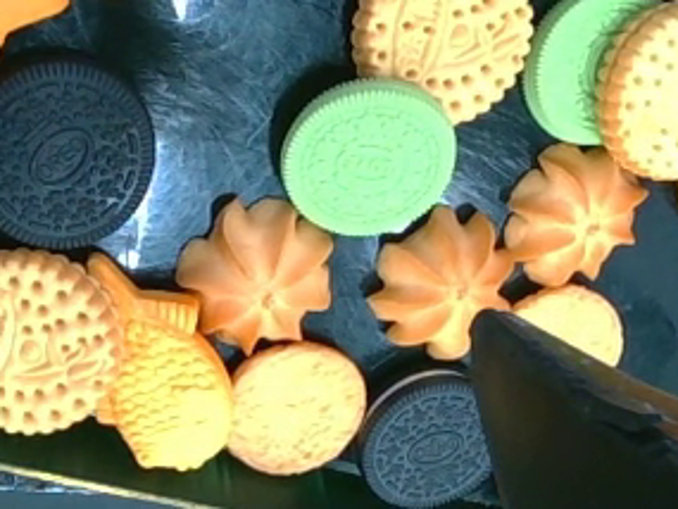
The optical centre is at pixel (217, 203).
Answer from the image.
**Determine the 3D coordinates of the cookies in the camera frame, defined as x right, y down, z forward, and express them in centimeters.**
(3.8, -1.2, 23.0)

